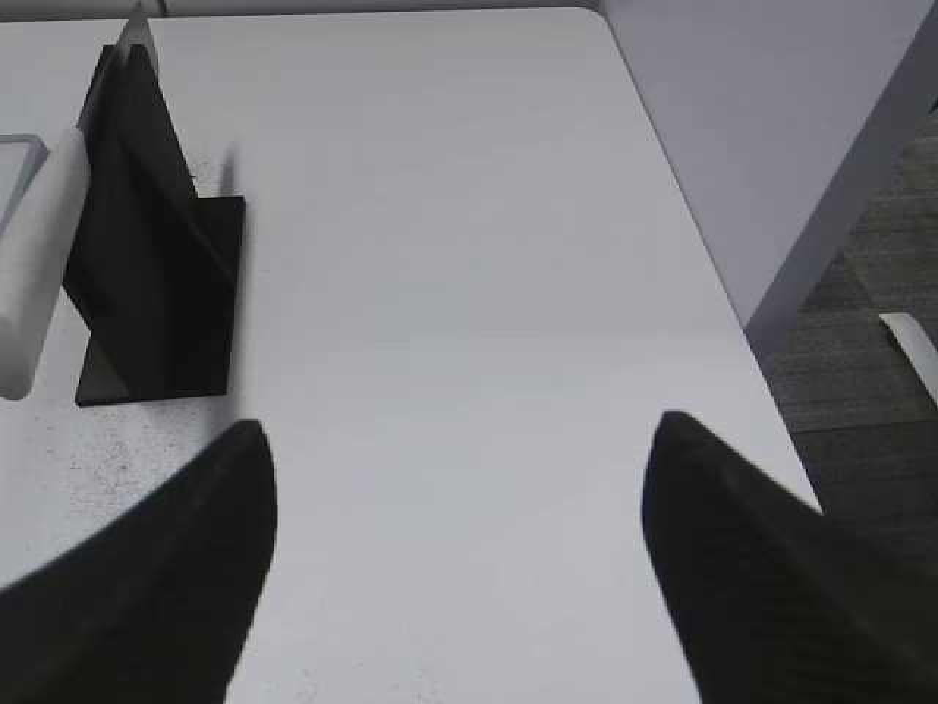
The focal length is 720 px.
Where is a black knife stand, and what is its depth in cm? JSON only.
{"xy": [151, 275], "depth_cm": 37.6}
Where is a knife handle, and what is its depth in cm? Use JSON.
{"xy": [37, 238], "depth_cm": 27.1}
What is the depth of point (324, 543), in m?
0.348
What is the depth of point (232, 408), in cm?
39.1
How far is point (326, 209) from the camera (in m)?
0.489
